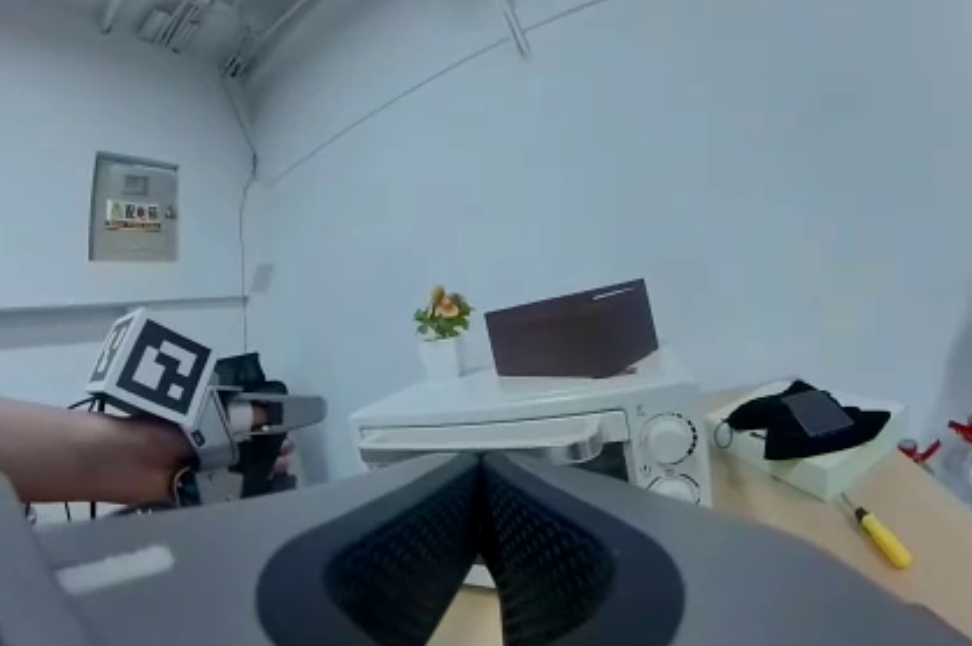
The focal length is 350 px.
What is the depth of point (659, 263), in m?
1.010
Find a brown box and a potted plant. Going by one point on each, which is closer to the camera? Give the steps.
Brown box: at (596, 333), depth: about 37.1 cm
Potted plant: at (442, 319), depth: about 56.9 cm
Depths: 37.1 < 56.9
Closer: brown box
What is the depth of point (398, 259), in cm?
140.9
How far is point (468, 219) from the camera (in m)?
1.276
